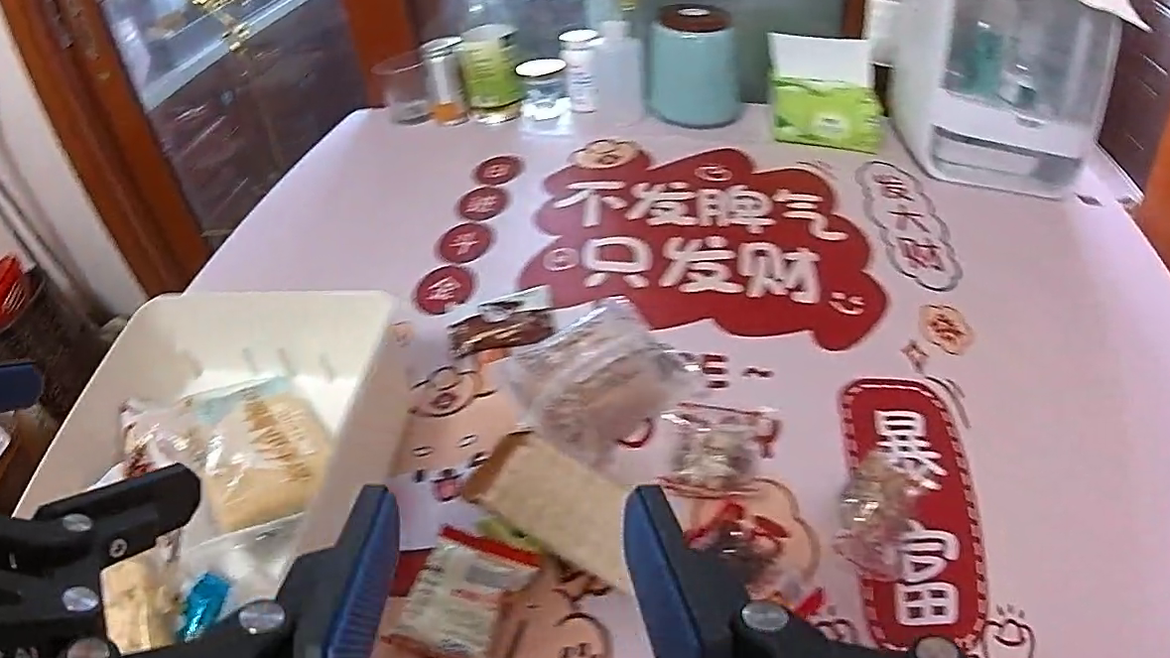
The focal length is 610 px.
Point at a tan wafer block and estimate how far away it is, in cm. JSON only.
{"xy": [558, 497], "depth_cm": 33.8}
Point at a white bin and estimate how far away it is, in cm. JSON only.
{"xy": [270, 324], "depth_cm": 43.8}
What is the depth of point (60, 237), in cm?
124.4
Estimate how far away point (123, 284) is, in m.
1.317
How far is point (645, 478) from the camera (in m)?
0.371
